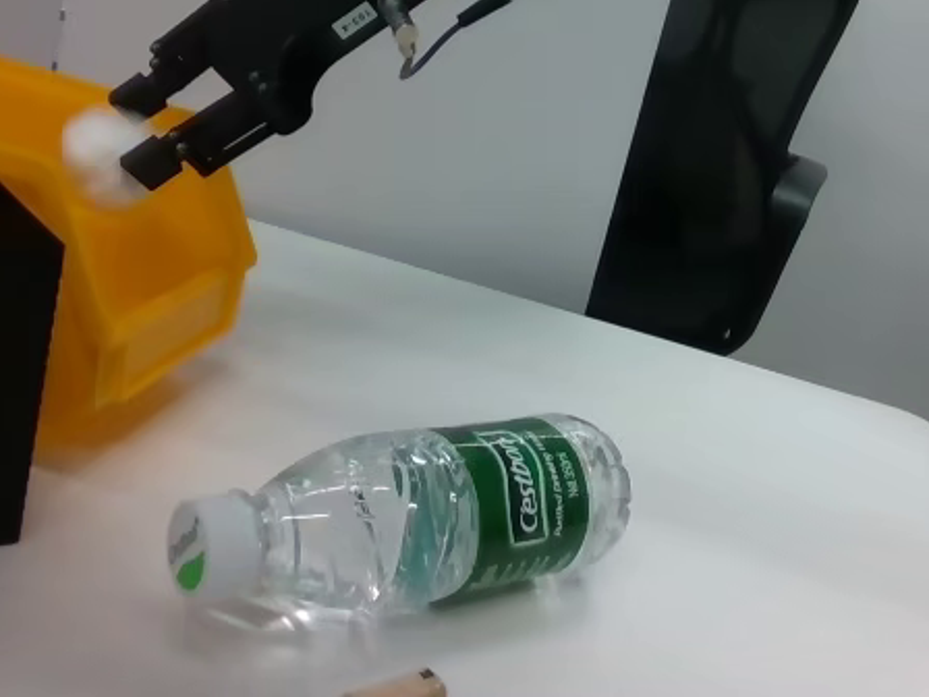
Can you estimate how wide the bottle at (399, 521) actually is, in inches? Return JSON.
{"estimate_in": 2.3}
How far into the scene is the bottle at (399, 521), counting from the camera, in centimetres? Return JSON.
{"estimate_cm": 41.9}
